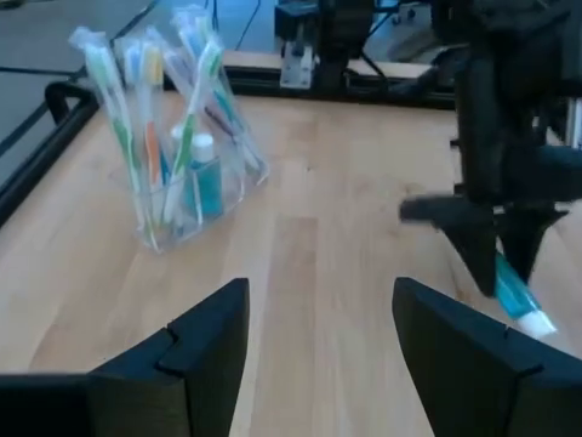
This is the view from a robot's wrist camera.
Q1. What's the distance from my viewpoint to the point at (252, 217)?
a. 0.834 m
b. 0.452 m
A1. b. 0.452 m

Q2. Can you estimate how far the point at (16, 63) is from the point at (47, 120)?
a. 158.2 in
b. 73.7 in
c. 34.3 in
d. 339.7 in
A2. c. 34.3 in

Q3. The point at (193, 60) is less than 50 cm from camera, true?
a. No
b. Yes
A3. b. Yes

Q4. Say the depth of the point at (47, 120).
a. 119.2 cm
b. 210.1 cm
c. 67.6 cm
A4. b. 210.1 cm

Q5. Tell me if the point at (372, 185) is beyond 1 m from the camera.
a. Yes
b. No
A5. b. No

